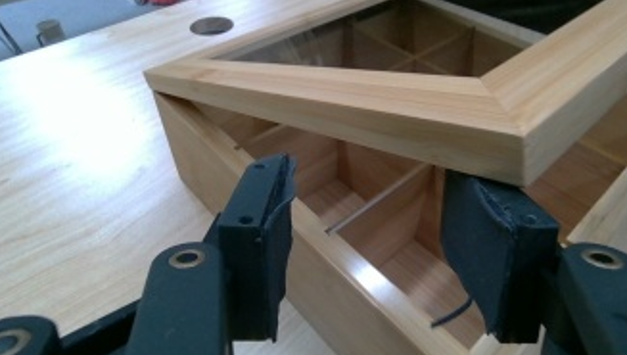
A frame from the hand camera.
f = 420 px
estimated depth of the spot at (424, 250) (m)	0.244
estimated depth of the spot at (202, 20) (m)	0.488
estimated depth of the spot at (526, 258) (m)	0.069
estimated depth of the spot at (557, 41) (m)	0.120
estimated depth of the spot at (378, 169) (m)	0.247
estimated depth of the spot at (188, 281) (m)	0.063
